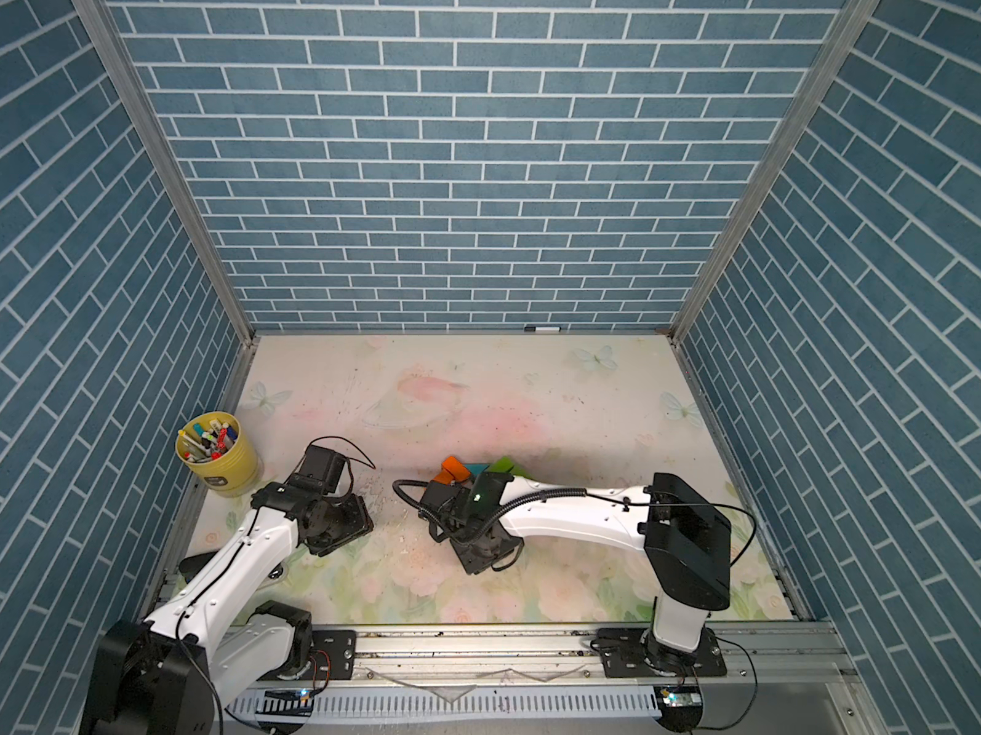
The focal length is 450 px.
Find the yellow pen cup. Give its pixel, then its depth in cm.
(214, 446), 90.0 cm
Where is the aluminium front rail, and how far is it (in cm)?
(544, 679), 73.5 cm
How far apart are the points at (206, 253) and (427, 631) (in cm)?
93.8
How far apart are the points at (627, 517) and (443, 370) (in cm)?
71.4
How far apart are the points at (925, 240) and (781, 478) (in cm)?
47.9
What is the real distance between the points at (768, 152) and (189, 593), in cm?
119.2
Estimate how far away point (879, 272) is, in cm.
69.4
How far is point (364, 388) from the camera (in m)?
1.120
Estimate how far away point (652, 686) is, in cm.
73.0
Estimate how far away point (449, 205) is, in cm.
98.1
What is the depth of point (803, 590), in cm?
85.6
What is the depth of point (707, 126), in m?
0.865
